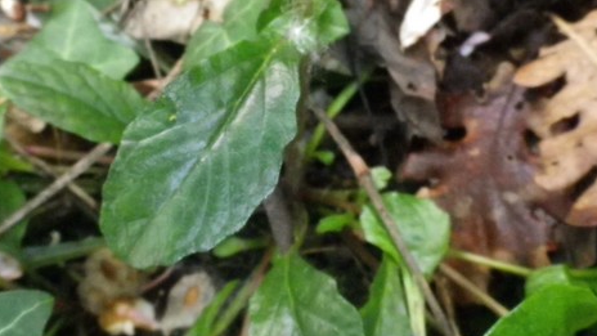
[INFO] gripper opening for the oval leaf seen at x=201, y=156: 0.029 meters.
[INFO] the oval leaf seen at x=201, y=156 max extent: 0.054 meters.
[INFO] camera range to the dry stick seen at x=399, y=241: 0.204 meters.
[INFO] the oval leaf seen at x=201, y=156 camera range: 0.180 meters.
